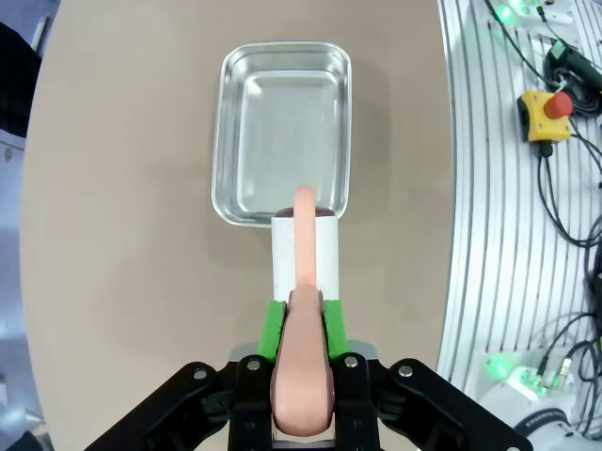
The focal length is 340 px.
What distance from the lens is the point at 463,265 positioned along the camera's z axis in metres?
0.49

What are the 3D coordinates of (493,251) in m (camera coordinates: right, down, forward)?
(0.309, 0.033, 0.487)

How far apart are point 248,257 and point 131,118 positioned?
23.0 centimetres

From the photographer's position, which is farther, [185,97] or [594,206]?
[594,206]

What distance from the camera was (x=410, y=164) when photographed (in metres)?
0.35

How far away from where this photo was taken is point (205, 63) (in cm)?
36.8

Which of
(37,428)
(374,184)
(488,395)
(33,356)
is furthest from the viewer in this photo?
(37,428)

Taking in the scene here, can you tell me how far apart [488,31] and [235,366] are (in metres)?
0.66

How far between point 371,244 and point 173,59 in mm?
328

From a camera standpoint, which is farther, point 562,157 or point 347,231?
point 562,157

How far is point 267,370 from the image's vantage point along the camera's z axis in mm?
106

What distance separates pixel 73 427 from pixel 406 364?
1.870ft

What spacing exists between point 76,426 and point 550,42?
109.3 cm

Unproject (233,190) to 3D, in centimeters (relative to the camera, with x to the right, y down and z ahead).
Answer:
(-6.9, -4.2, 34.6)

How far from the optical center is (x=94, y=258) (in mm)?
384

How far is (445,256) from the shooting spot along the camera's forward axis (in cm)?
35.3

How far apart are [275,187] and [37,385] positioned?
20.28 inches

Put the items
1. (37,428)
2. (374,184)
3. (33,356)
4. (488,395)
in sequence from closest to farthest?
1. (374,184)
2. (33,356)
3. (488,395)
4. (37,428)

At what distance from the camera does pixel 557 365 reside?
43.1 cm

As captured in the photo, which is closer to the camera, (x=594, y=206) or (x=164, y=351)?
(x=164, y=351)

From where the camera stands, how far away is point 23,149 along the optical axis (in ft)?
4.24

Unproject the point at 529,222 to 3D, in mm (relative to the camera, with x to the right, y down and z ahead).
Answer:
(380, -14, 481)

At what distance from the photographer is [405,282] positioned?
357mm
